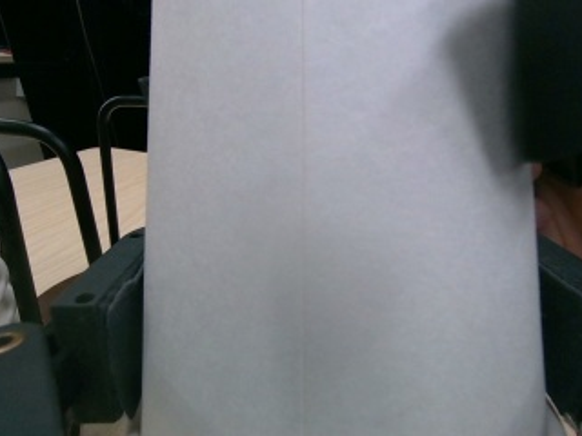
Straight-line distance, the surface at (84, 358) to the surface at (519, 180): 0.076 m.
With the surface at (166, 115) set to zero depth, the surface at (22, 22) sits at 1.288 m.
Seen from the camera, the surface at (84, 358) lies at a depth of 0.065 m.
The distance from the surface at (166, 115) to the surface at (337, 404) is 0.051 m.
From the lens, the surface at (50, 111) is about 1.508 m away.
